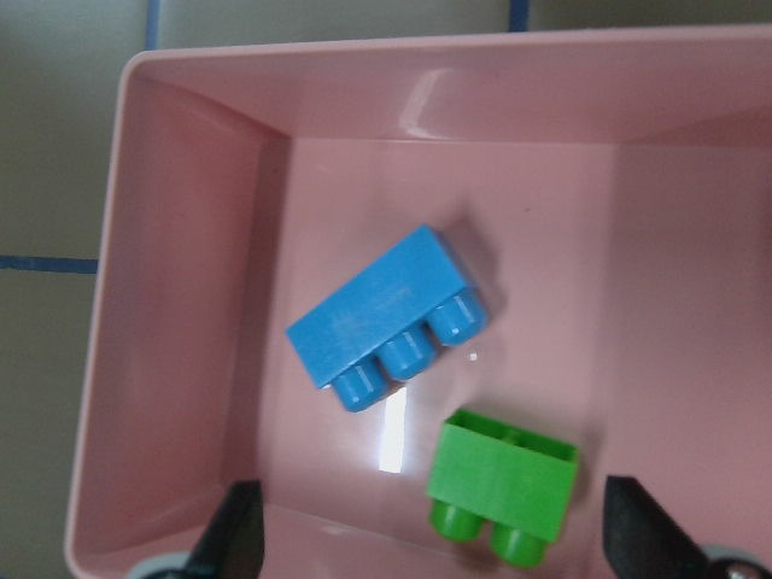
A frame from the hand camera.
Q: Compute the distance along the gripper's forward axis from the finger tips to the blue block. [cm]
A: about 12.1 centimeters
Q: Looking at this wrist-camera photo, should the end effector go up or down to be pointed right at the blue block?
A: up
